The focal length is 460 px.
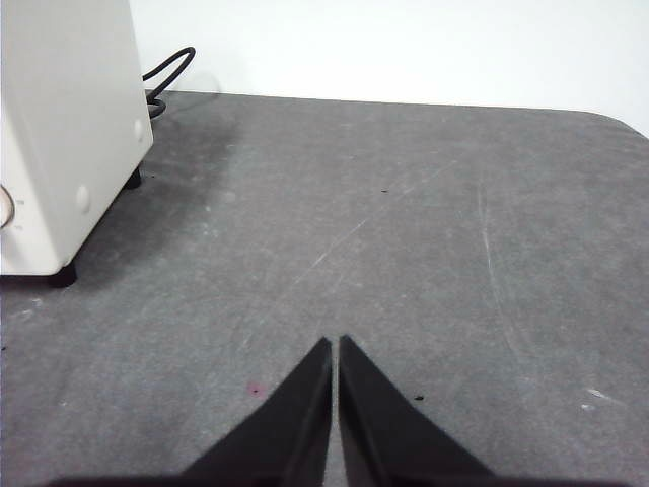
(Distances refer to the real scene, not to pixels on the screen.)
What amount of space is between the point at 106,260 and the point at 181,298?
74 millimetres

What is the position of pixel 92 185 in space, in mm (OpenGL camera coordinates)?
(-162, 39, -311)

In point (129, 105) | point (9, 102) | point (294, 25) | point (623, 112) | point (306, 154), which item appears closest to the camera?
point (9, 102)

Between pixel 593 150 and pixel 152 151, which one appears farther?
pixel 593 150

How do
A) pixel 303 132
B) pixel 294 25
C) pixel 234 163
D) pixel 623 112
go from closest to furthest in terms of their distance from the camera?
pixel 234 163, pixel 303 132, pixel 294 25, pixel 623 112

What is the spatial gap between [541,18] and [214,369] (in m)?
0.63

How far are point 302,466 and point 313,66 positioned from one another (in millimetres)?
658

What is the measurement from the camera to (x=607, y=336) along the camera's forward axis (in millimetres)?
300

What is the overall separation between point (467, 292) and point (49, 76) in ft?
0.97

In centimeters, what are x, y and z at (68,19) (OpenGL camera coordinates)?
(-15.8, 13.3, -27.4)

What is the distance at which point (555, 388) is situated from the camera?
0.863ft

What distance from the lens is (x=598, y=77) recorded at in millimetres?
672

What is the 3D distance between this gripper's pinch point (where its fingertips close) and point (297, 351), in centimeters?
15.7

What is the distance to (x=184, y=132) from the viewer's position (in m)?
0.55

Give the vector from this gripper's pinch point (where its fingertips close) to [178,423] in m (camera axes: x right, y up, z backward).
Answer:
(-0.078, -0.062, -0.108)

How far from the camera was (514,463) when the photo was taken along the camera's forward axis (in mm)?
223

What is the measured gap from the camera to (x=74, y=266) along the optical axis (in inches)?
12.94

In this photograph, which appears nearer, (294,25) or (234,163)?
(234,163)

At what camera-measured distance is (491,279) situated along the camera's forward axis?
1.128ft

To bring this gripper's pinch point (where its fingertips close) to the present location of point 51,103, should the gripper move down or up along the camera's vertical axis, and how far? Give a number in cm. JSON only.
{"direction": "up", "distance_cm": 10.7}

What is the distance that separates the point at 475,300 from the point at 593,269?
11.4 cm

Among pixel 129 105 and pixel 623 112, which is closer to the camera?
pixel 129 105

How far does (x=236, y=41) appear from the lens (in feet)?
2.12

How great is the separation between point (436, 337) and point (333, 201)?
0.18 m

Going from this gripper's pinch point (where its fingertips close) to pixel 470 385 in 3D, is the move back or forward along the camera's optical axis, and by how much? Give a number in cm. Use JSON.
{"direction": "forward", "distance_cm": 13.8}

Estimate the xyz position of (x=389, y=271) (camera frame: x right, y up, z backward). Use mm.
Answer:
(43, -22, -346)

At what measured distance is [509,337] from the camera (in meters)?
0.29
